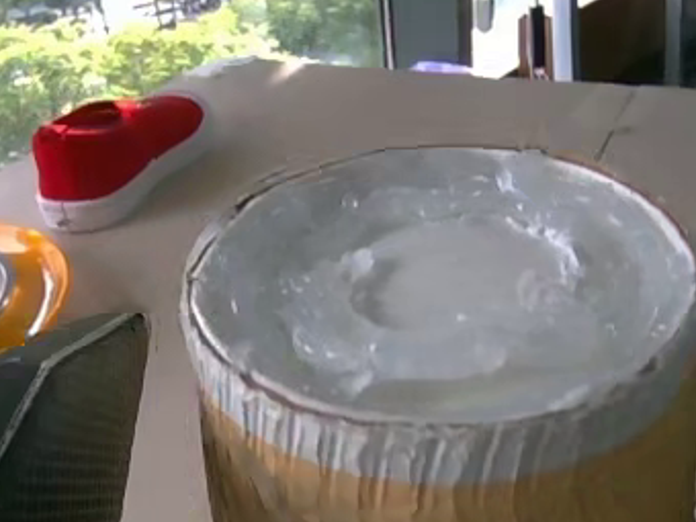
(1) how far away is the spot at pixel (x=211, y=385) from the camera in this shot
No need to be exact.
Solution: 8 cm
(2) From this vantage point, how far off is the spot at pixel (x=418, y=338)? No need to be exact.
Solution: 8 cm
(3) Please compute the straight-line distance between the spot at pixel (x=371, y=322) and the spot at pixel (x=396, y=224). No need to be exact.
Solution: 2 cm
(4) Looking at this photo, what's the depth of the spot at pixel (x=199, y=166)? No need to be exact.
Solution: 56 cm
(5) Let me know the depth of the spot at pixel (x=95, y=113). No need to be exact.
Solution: 52 cm
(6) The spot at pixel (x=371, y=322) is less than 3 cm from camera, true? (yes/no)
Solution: No
